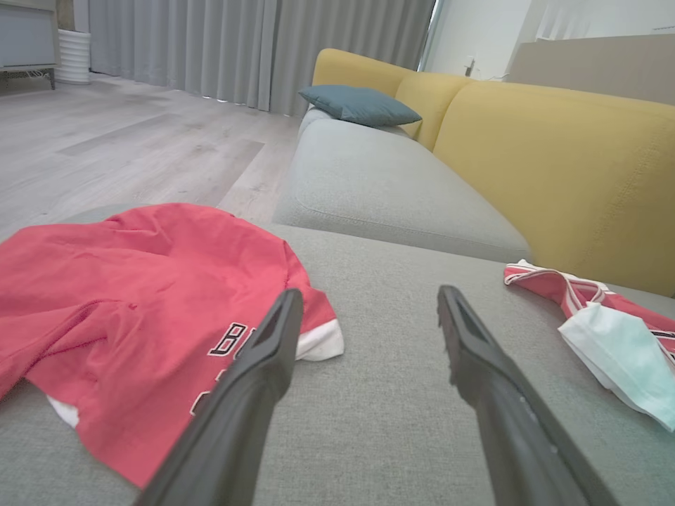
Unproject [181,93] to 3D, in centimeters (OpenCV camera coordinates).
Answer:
(-145.0, -149.2, 336.6)

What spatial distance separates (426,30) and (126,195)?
10.453 feet

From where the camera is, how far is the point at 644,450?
0.23 meters

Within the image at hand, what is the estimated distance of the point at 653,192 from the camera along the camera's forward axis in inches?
22.59

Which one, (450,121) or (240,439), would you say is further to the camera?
(450,121)

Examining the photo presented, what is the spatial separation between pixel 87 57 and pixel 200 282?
340.7 centimetres

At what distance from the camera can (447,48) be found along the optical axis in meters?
2.65

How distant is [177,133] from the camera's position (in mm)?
2141

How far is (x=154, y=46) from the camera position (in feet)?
10.80

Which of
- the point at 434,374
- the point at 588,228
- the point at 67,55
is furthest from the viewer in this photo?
the point at 67,55

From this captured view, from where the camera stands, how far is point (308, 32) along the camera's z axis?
327.4 centimetres

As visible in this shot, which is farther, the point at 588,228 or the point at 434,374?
the point at 588,228

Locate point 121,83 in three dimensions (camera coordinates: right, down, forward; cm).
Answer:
(-185.3, -145.5, 311.6)

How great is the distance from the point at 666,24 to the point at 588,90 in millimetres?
404

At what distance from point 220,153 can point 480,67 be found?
5.196ft

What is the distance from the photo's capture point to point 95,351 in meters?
0.21

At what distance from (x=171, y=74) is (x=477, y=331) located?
4.05 meters

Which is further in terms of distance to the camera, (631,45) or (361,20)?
(361,20)

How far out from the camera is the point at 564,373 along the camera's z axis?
28.6 cm

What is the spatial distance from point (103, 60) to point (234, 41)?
1.22m

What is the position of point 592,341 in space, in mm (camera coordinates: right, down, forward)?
(210, 73, 260)

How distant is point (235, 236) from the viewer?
32.7 cm

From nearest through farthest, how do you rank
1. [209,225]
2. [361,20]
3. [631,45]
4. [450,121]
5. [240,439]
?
[240,439], [209,225], [631,45], [450,121], [361,20]
